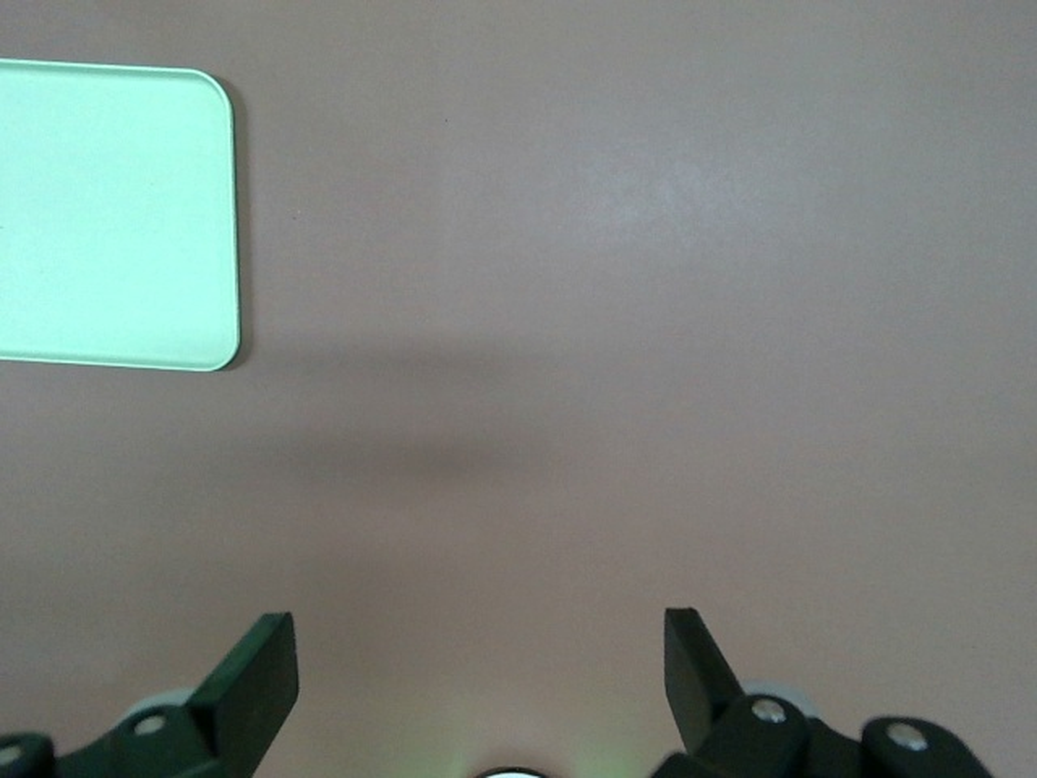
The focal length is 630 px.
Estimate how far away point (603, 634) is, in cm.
63.7
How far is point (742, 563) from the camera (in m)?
0.616
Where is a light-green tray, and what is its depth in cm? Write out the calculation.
Location: (117, 154)
Edge pixels: (119, 67), (119, 365)
Span in pixels = 365 - 67 = 298 px
Physical span ≈ 26.7 cm
Distance = focal length * physical span / span in pixels = 630 * 26.7 / 298 = 56.4 cm
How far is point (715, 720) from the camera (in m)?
0.112
